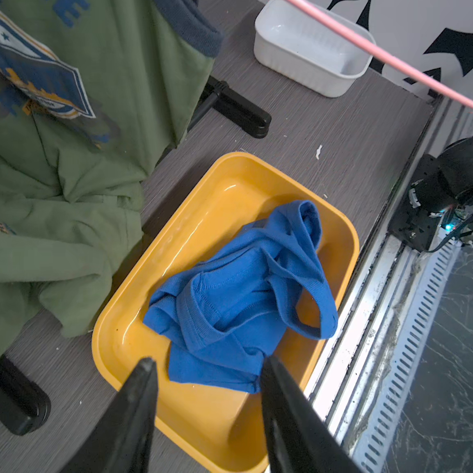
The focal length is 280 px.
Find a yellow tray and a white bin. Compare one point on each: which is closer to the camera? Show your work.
Yellow tray: pixel (209, 419), depth ≈ 36.4 cm
White bin: pixel (318, 48), depth ≈ 65.3 cm
Comparison: 36.4 < 65.3
Closer to the camera: yellow tray
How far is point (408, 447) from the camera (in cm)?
37.6
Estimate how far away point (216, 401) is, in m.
0.374
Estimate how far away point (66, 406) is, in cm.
35.9
